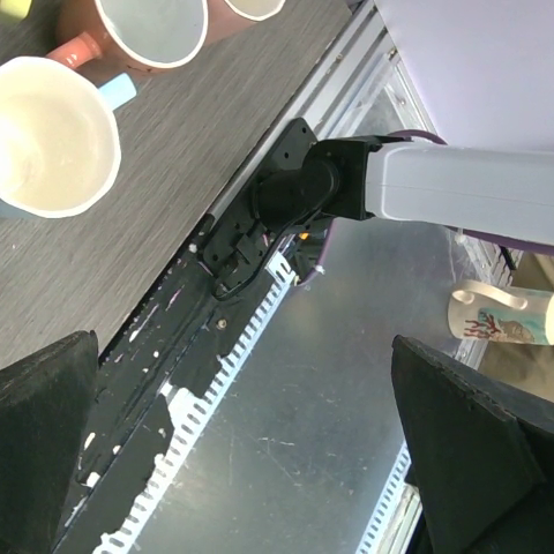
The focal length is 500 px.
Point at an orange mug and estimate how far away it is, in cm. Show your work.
Pixel: (141, 37)
Endpoints: (58, 37), (204, 37)
Size in the image = 204 − 58 = 146 px
Actual size ≈ 9.8 cm
Distance = focal length × actual size ÷ size in the image = 500 × 9.8 ÷ 146 = 33.6 cm
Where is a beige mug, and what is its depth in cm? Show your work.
Pixel: (508, 314)
Endpoints: (504, 341), (508, 288)
Size in the image = √((508 − 504)² + (341 − 288)²) = 53 px
Actual size ≈ 8.0 cm
Distance = focal length × actual size ÷ size in the image = 500 × 8.0 ÷ 53 = 75.5 cm
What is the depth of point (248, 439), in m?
0.521
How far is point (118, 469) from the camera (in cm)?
42.3
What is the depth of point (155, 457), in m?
0.446
